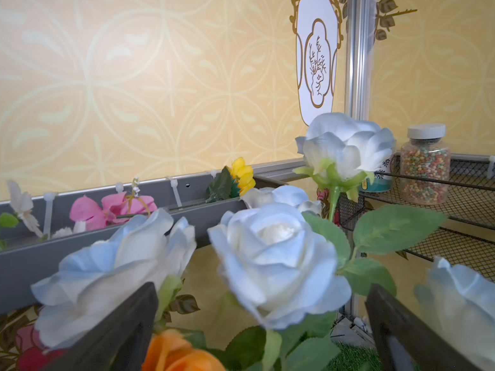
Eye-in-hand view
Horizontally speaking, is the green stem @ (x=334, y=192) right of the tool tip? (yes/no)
yes
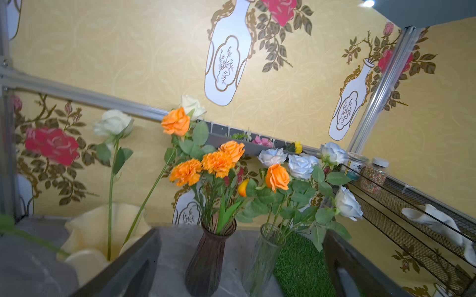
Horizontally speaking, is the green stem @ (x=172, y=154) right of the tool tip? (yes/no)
no
